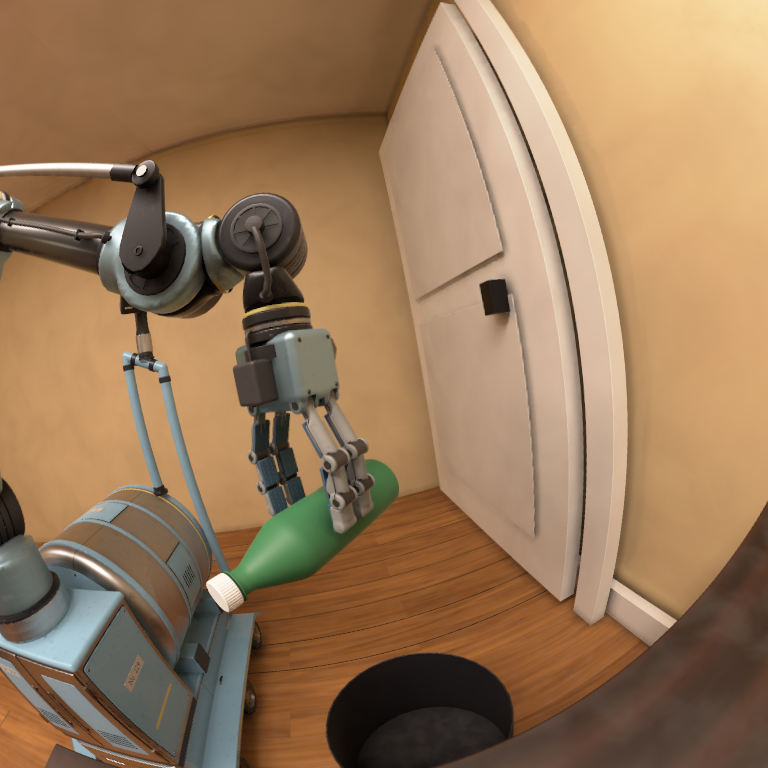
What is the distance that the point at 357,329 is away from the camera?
6.435 feet

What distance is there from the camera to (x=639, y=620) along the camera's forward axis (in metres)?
0.596

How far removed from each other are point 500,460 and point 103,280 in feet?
3.961

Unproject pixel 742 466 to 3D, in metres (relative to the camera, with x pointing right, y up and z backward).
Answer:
(0.753, -0.173, -0.388)

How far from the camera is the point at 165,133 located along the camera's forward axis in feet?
4.689

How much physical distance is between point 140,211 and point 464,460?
58.70 inches

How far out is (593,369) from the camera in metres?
0.694

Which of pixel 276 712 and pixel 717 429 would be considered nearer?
pixel 717 429

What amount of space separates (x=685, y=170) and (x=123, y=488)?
5.541ft

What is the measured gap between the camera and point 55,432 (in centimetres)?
154.2

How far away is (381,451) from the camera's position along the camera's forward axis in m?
2.040

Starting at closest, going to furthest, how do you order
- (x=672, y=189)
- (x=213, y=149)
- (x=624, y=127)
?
(x=672, y=189), (x=624, y=127), (x=213, y=149)

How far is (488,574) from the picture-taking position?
1.156 metres

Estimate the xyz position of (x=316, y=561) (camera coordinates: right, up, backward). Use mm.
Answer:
(-58, -153, -255)

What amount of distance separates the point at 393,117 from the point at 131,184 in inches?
71.85

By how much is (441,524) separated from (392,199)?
1.843 metres

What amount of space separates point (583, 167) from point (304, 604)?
1806 mm

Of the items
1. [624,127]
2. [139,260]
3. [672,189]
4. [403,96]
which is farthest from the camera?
[403,96]

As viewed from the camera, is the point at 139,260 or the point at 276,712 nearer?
the point at 139,260

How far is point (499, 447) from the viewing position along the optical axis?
113.5 centimetres

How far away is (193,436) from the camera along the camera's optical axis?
1.792m

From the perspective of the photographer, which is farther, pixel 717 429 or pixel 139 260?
pixel 717 429

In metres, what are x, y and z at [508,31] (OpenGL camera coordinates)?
(0.375, 1.061, -0.540)
